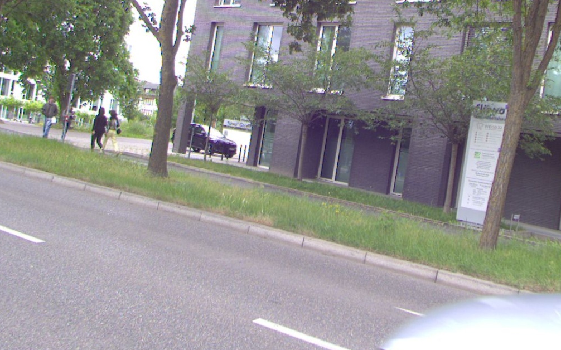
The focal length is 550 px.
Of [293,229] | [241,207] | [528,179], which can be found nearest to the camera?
[293,229]

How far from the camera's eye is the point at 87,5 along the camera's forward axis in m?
33.9

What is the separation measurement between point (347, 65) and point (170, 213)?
968cm

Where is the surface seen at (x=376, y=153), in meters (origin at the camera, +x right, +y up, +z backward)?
(3.77, 0.81, -21.44)

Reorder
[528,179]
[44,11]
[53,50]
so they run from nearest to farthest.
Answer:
[528,179], [44,11], [53,50]

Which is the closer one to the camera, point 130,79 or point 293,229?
point 293,229

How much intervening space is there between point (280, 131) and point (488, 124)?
35.4 ft

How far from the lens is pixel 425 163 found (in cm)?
1859

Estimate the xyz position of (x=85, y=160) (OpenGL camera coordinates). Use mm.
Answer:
(-5084, 378, -14742)

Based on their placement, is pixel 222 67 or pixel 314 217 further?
pixel 222 67

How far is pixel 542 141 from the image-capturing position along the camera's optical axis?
561 inches

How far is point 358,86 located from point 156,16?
754 centimetres

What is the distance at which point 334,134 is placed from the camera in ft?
78.9

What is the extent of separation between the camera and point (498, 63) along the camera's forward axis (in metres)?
14.5

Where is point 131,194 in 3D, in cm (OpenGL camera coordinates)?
(-265, -33, -1009)

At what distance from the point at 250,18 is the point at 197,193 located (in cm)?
1537

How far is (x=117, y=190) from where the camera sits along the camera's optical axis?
10.4m

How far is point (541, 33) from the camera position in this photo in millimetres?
8114

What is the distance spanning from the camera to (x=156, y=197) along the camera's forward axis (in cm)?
998

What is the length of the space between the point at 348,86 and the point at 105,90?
2280 centimetres

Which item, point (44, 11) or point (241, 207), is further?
point (44, 11)

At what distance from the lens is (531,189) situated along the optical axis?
17671mm

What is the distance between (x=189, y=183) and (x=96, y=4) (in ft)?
85.4
